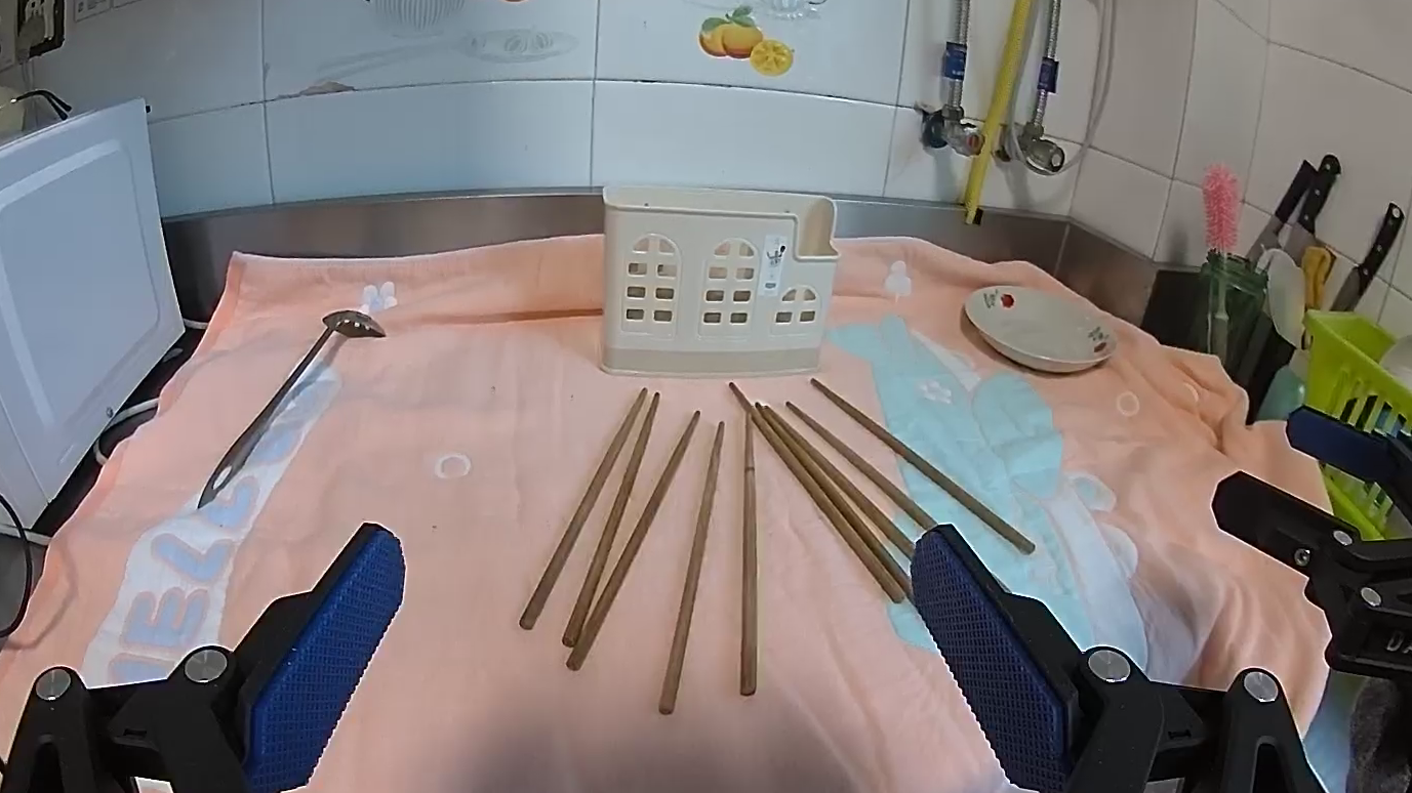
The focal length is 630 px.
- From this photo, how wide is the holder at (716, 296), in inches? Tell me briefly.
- The holder at (716, 296) measures 7.4 inches across.
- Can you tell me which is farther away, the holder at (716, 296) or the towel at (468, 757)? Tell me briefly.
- For the holder at (716, 296) versus the towel at (468, 757), the deeper object is the holder.
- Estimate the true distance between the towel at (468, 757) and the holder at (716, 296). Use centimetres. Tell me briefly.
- Measured point to point, the towel at (468, 757) and the holder at (716, 296) are 37.2 centimetres apart.
